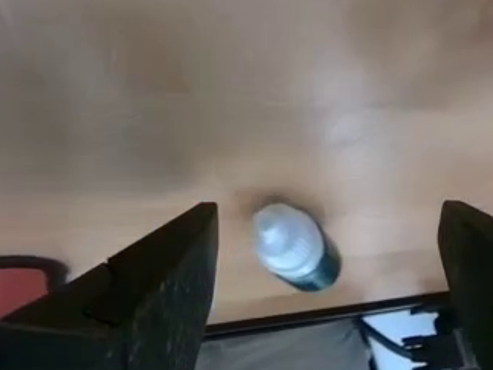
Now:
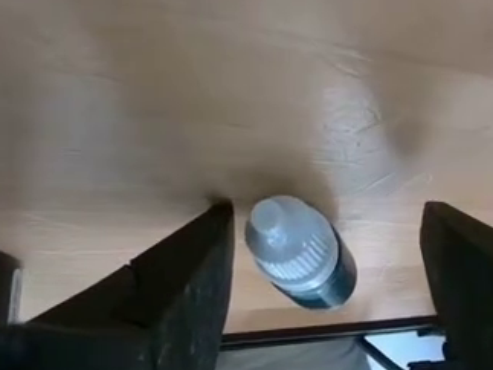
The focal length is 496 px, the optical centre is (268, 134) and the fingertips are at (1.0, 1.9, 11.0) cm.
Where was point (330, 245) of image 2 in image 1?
[316, 238]
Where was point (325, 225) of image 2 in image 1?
[311, 223]
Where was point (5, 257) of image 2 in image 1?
[59, 265]
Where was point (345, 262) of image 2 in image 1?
[330, 251]
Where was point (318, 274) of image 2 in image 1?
[308, 262]
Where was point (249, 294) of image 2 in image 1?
[254, 284]
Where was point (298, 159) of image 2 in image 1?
[288, 177]
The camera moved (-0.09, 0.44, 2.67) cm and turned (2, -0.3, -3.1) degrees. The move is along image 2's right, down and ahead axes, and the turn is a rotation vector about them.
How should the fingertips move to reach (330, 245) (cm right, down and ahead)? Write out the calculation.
Same point in image 1: (316, 238)
Lens distortion: small
With the camera's turn undone = (316, 238) rotated by (-2, 0.3, 3.1) degrees = (313, 259)
Parallax in x = 313 - 330 = -17 px
Pixels from centre = 313 - 268 = 45 px
Depth = (focal length · move right - pixels from centre · move ahead) / parallax = (496 · (-0.09) - 45 · 2.67) / (-17) = (-44.64 - 120.15) / (-17) = -164.79 / (-17) = 9.7 cm
Right of the camera = (x - centre x) · depth / focal length = (330 - 268) · 9.7 / 496 = 1.2 cm
Down from the camera = (y - centre y) · depth / focal length = (245 - 134) · 9.7 / 496 = 2.2 cm
From the fingertips = (right, down, depth) - fingertips = (1.2, 2.2, 9.7) - (1.0, 1.9, 11.0) = (0.2, 0.3, -1.3) cm
Between the fingers? yes
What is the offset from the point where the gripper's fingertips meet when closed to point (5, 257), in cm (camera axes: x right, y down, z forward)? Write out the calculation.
Same point in image 1: (59, 265)
Lens distortion: small
With the camera's turn undone = (59, 265) rotated by (-2, 0.3, 3.1) degrees = (53, 272)
Parallax in x = 53 - 5 = 48 px
Pixels from centre = 53 - 268 = -215 px
Depth = (focal length · move right - pixels from centre · move ahead) / parallax = (496 · (-0.09) - (-215) · 2.67) / 48 = (-44.64 - (-574.05)) / 48 = 529.41 / 48 = 11.0 cm
Right of the camera = (x - centre x) · depth / focal length = (5 - 268) · 11.0 / 496 = -5.8 cm
Down from the camera = (y - centre y) · depth / focal length = (257 - 134) · 11.0 / 496 = 2.7 cm
From the fingertips = (right, down, depth) - fingertips = (-5.8, 2.7, 11.0) - (1.0, 1.9, 11.0) = (-6.8, 0.8, 0.0) cm
Between the fingers? no
